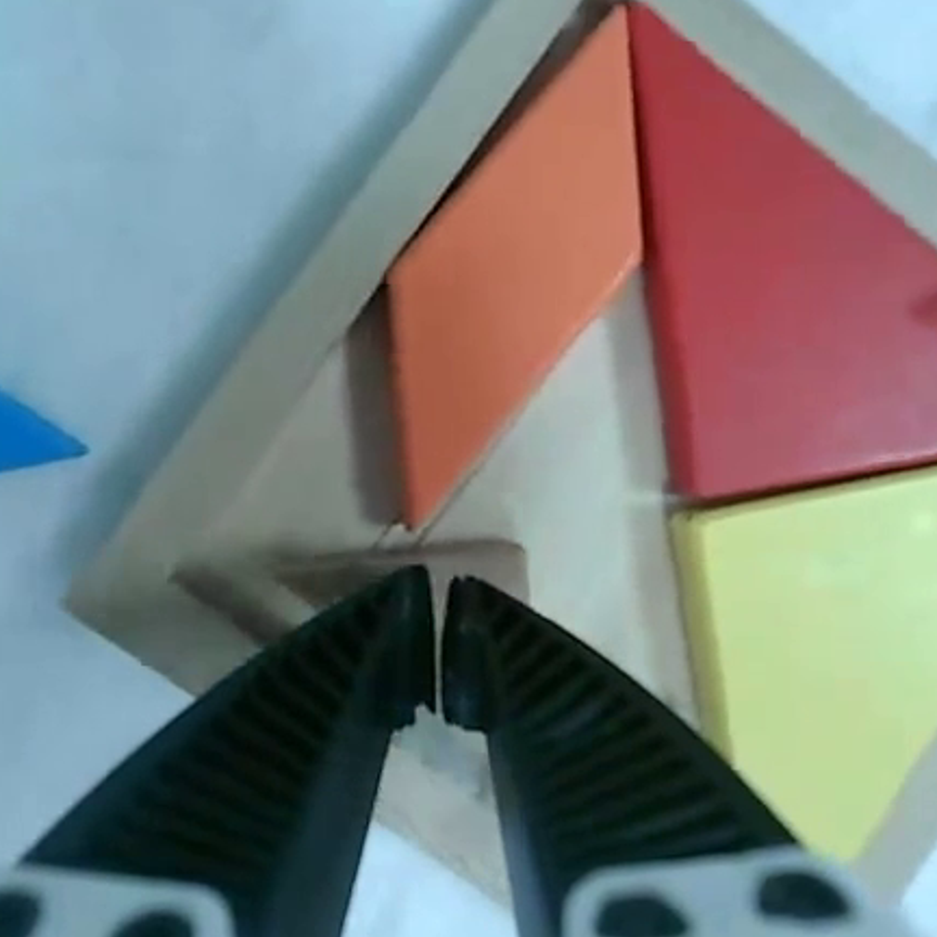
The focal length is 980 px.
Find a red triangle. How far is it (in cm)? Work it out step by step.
Pixel: (823, 358)
Endpoints: (671, 467), (886, 209)
Apparent size = √((886 - 671)² + (467 - 209)²) = 336 px
True size ≈ 4.6 cm
Distance from the camera = focal length · true size / apparent size = 980 · 4.6 / 336 = 13.4 cm
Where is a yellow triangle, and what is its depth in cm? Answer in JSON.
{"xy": [851, 604], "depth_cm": 13.6}
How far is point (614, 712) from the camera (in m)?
0.10
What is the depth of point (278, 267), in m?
0.13
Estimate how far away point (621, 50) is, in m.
0.13
